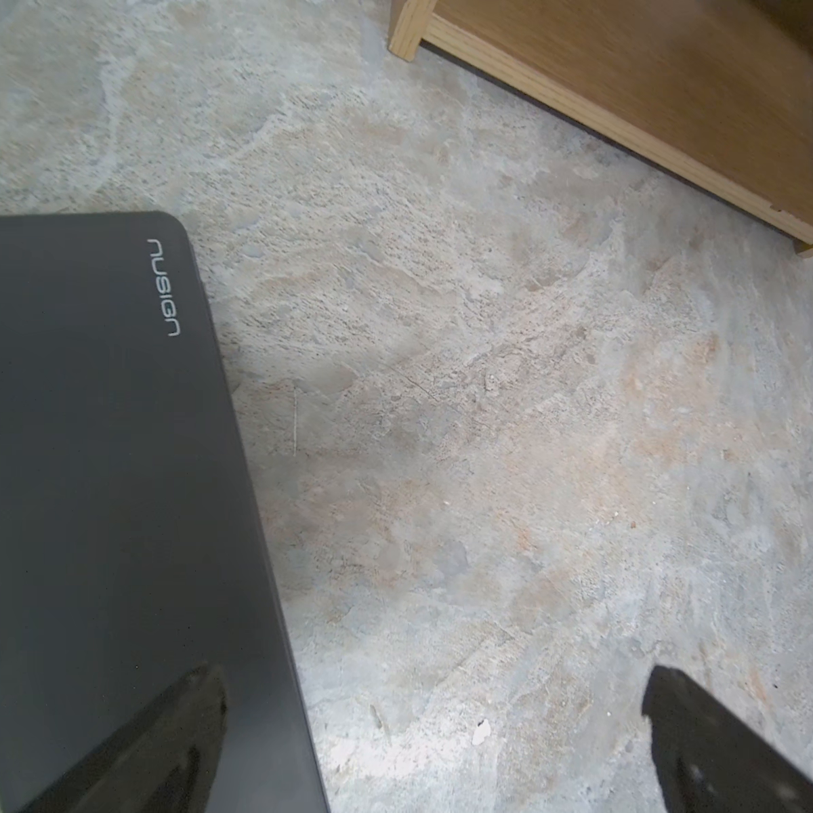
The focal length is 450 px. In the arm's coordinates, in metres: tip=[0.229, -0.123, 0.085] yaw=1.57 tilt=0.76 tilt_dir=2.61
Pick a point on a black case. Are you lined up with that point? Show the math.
Black case: pixel (70, 393)
Spot straight below the gripper: (348, 608)
Offset right in the image ≈ -0.081 m
Offset up in the image ≈ 0.062 m
Image right, in the arm's axes = (cos(yaw), sin(yaw)) = (cos(1.57), sin(1.57)) = (0.001, 1.000)
Image up, in the arm's axes = (-sin(yaw), cos(yaw)) = (-1.000, 0.001)
Move = offset right × image right + offset up × image up = -0.081 × (0.001, 1.000) + 0.062 × (-1.000, 0.001) = (-0.062, -0.081) m
Goal = tip + move = (0.229, -0.123) + (-0.062, -0.081) = (0.167, -0.204) m
Length of the move = √((-0.062)² + (-0.081)²) = 0.102 m
Lined up (within 0.02 m)? 0.102 ≥ 0.02, so no
